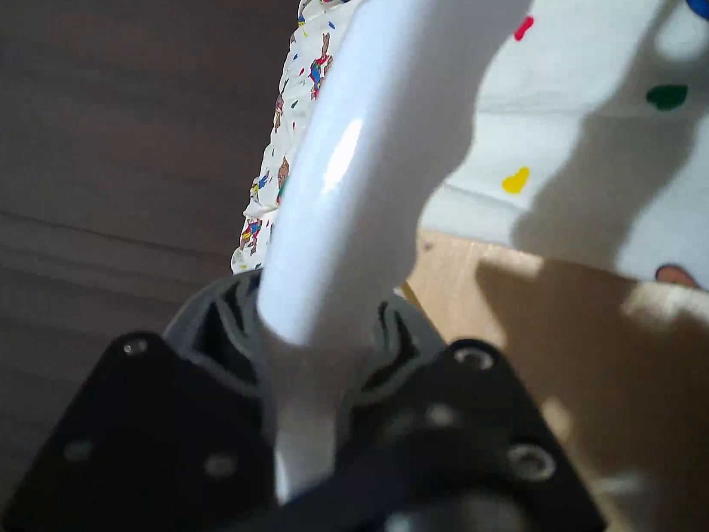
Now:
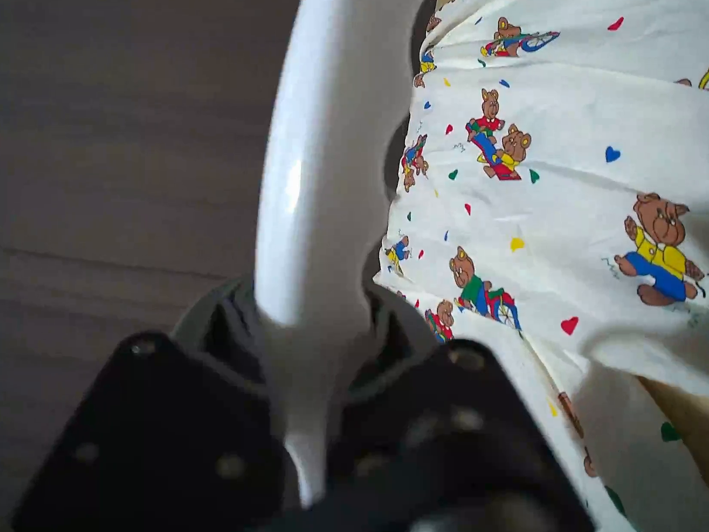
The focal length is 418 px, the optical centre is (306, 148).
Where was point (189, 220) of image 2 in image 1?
[114, 185]
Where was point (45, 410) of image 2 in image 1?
out of view
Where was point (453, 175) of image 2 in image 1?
[301, 111]
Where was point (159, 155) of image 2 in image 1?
[91, 118]
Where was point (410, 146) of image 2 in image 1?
[287, 98]
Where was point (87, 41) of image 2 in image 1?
[35, 1]
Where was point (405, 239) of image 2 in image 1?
[274, 178]
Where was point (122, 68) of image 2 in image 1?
[65, 30]
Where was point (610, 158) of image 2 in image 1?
hidden
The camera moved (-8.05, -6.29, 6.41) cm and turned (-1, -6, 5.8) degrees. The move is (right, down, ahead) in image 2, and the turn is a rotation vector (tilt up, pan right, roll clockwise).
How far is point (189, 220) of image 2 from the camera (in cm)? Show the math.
In image 1: (114, 185)
Lens distortion: small
With the camera's turn undone = (114, 185) rotated by (1, 6, -5.8) degrees = (169, 193)
Disparity in y = 193 - 220 = -27 px
Pixels from centre = 193 - 148 = 45 px
Depth = (focal length * move down - pixels from centre * move ahead) / disparity = (418 * (-6.29) - 45 * 6.41) / (-27) = (-2629.22 - 288.45) / (-27) = -2917.67 / (-27) = 108.1 cm
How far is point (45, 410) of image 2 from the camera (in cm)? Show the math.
In image 1: out of view, so can't triangulate
Depth by eye ≈ 115.4 cm
